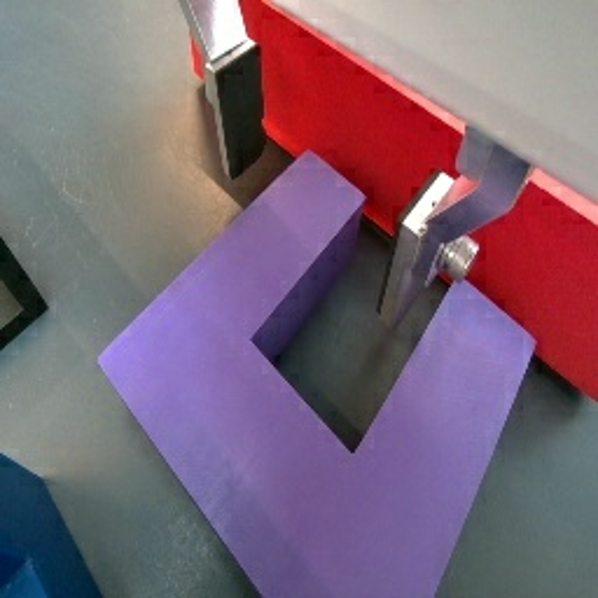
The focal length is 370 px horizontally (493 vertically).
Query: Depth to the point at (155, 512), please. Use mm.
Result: 118
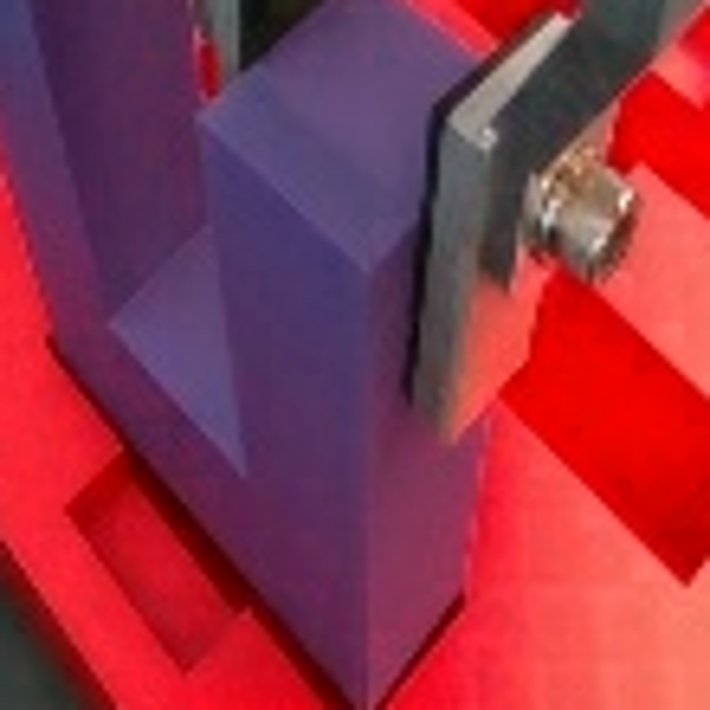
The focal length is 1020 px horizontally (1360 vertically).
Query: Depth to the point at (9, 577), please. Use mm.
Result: 235
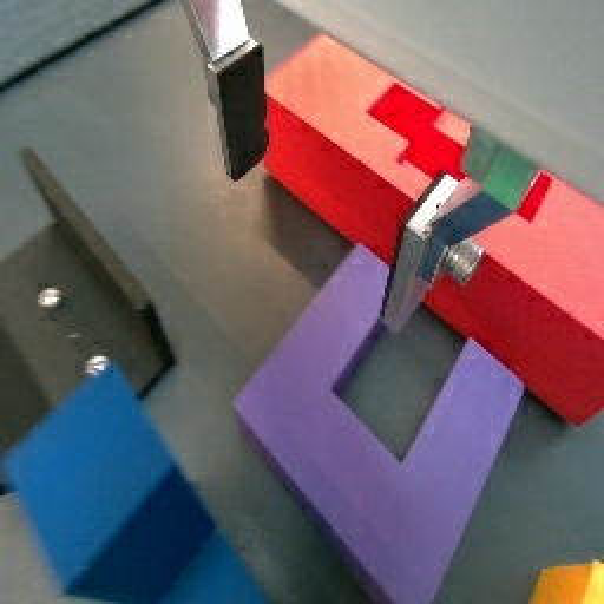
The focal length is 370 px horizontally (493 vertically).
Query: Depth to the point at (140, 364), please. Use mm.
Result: 202
